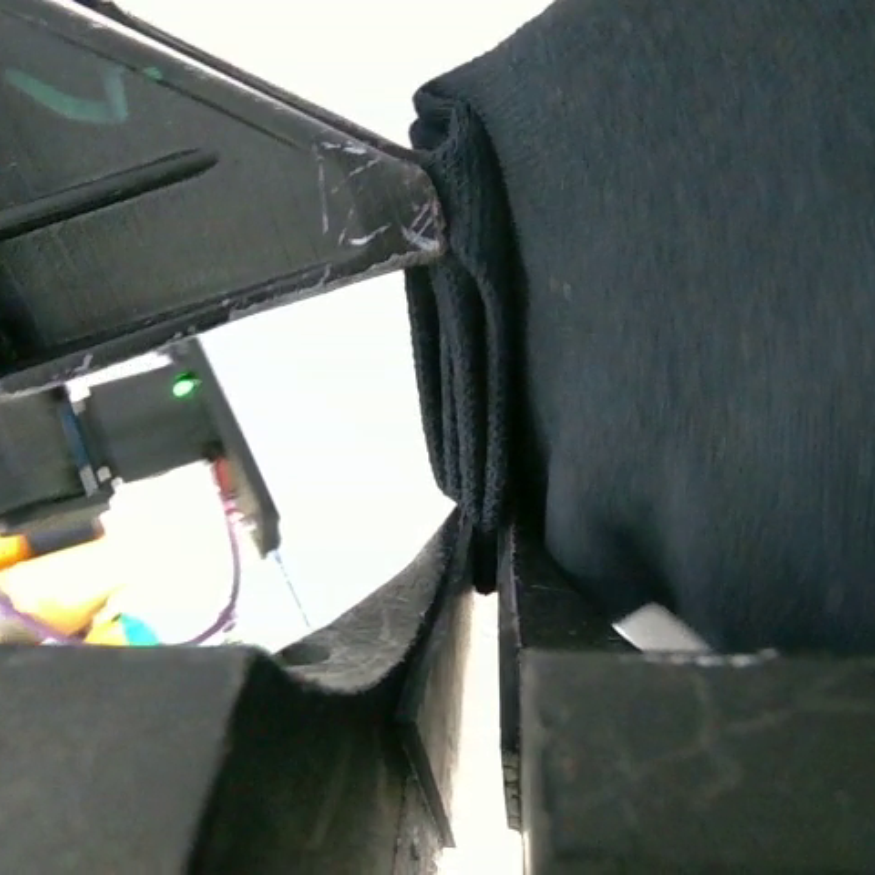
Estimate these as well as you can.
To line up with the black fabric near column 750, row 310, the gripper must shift right.
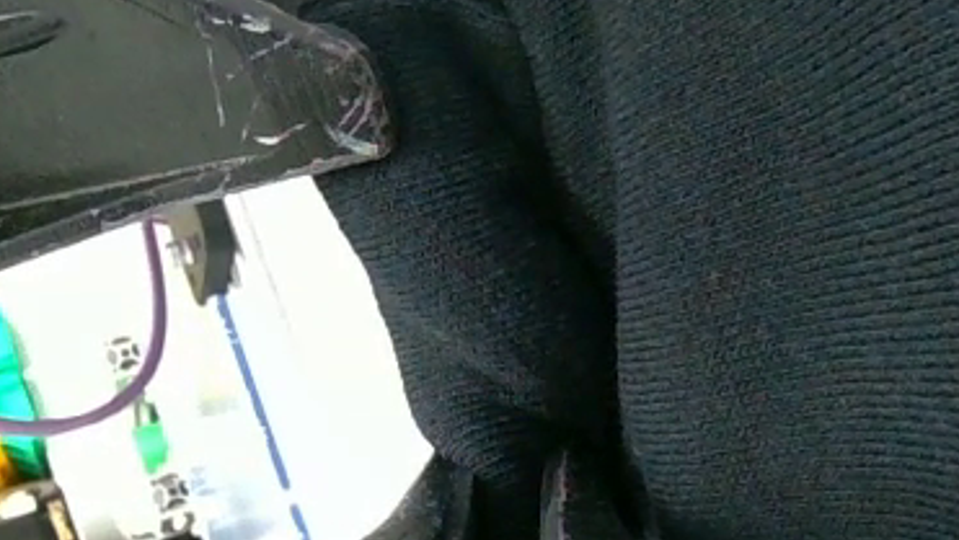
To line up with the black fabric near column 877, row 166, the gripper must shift right.
